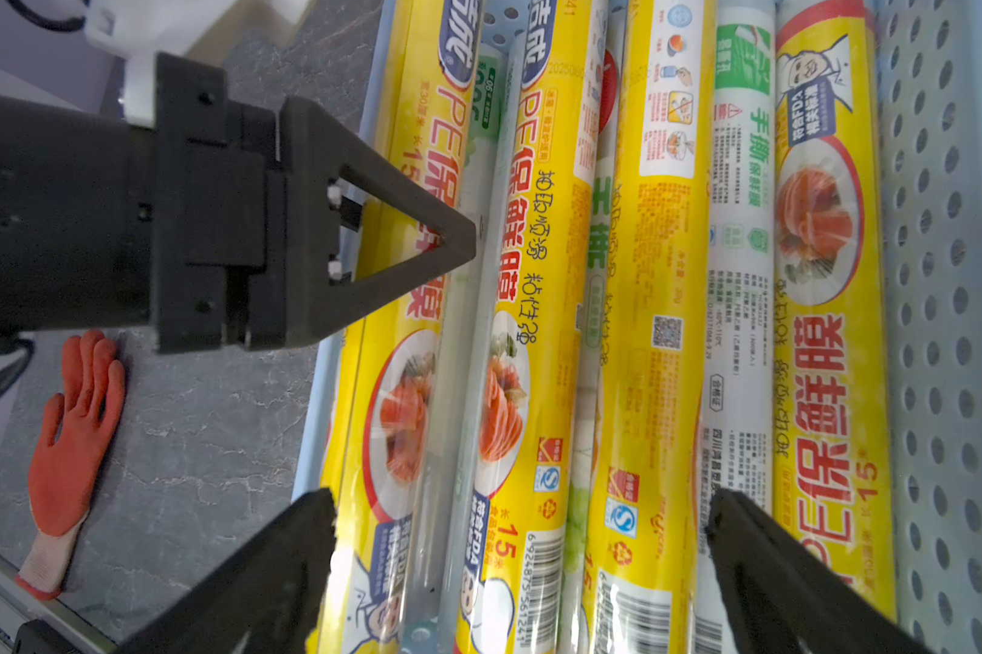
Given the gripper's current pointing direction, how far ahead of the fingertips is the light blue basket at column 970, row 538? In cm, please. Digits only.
1.3
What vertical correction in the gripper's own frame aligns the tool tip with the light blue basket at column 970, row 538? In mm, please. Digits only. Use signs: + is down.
24
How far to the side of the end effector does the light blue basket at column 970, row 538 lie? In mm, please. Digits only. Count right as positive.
130
